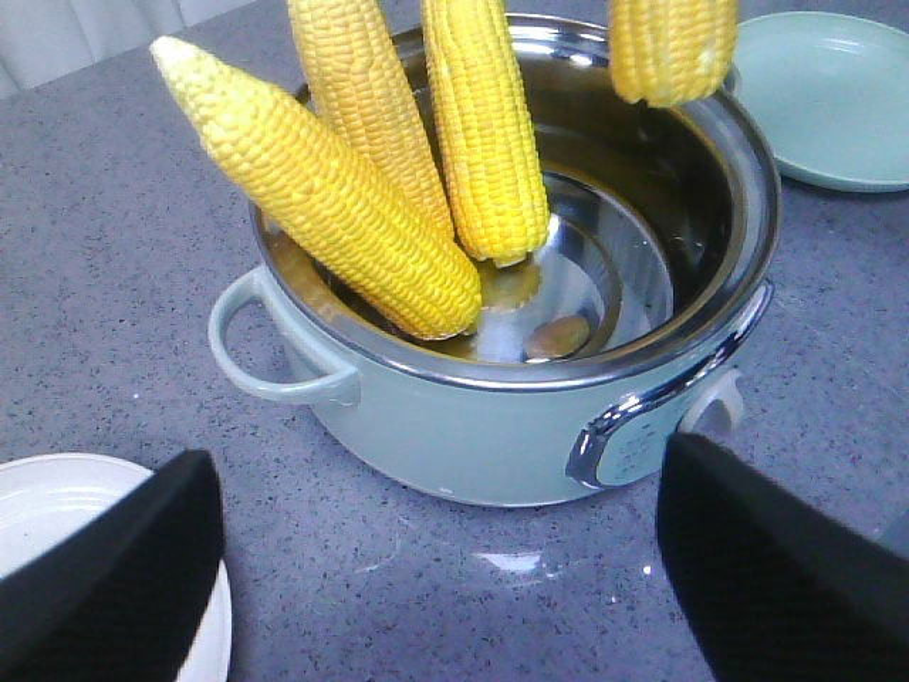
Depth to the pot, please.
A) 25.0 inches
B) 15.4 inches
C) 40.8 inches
B)
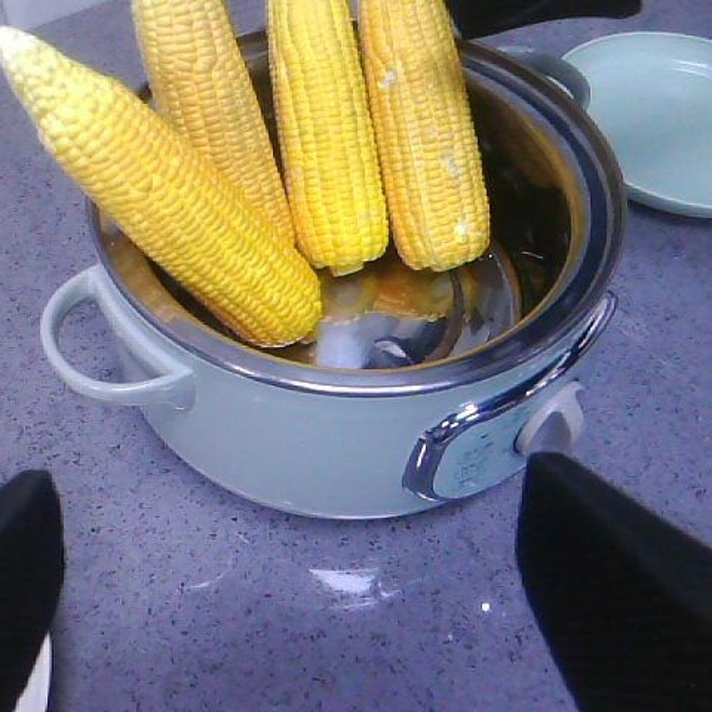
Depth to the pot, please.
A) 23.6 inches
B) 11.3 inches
B)
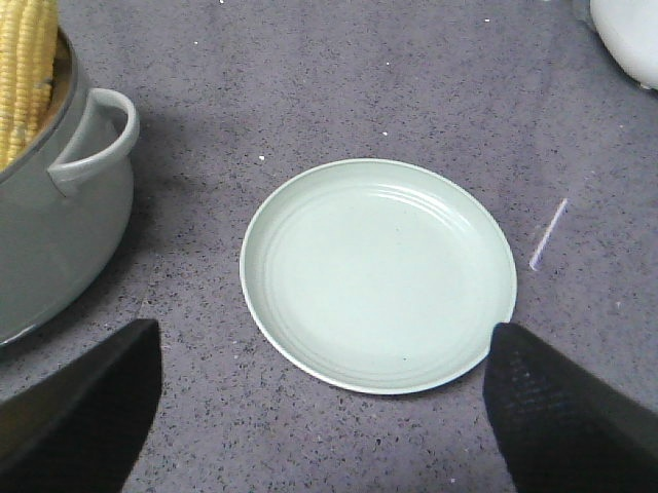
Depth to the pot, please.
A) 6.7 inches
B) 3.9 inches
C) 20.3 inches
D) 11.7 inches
D)
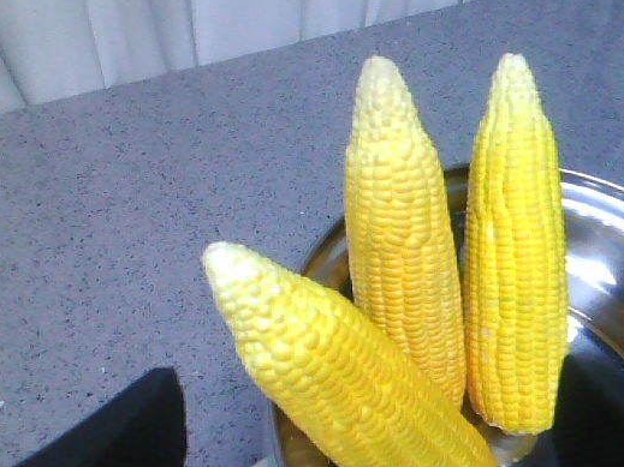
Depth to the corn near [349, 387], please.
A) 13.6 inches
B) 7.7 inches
B)
